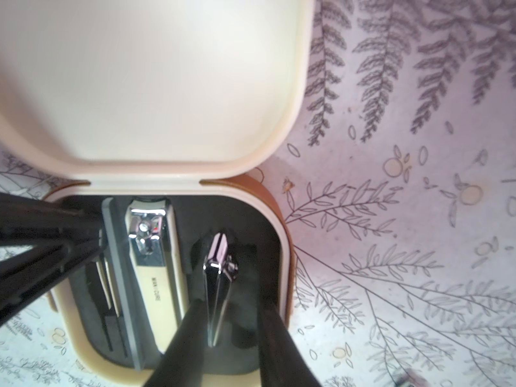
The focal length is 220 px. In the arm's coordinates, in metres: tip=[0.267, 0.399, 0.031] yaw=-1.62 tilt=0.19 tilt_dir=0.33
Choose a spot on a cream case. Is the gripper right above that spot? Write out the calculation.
Cream case: pixel (132, 84)
Where the gripper would land: (232, 302)
Gap right in the picture ≈ -0.033 m
Gap up in the picture ≈ 0.086 m
Picture right, in the arm's axes = (cos(yaw), sin(yaw)) = (cos(-1.62), sin(-1.62)) = (-0.049, -0.999)
Picture up, in the arm's axes = (-sin(yaw), cos(yaw)) = (0.999, -0.049)
Move = gap right × picture right + gap up × picture up = -0.033 × (-0.049, -0.999) + 0.086 × (0.999, -0.049) = (0.088, 0.029) m
Goal = tip + move = (0.267, 0.399) + (0.088, 0.029) = (0.355, 0.428) m
Distance to move = √(0.088² + 0.029²) = 0.093 m
Lined up (within 0.02 m)? 0.093 ≥ 0.02, so no
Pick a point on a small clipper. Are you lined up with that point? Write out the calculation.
Small clipper: pixel (216, 267)
Where the gripper would land: (232, 302)
Gap right in the picture ≈ -0.006 m
Gap up in the picture ≈ 0.024 m
Picture right, in the arm's axes = (cos(yaw), sin(yaw)) = (cos(-1.62), sin(-1.62)) = (-0.049, -0.999)
Picture up, in the arm's axes = (-sin(yaw), cos(yaw)) = (0.999, -0.049)
Move = gap right × picture right + gap up × picture up = -0.006 × (-0.049, -0.999) + 0.024 × (0.999, -0.049) = (0.024, 0.005) m
Goal = tip + move = (0.267, 0.399) + (0.024, 0.005) = (0.291, 0.404) m
Distance to move = √(0.024² + 0.005²) = 0.025 m
Lined up (within 0.02 m)? 0.025 ≥ 0.02, so no
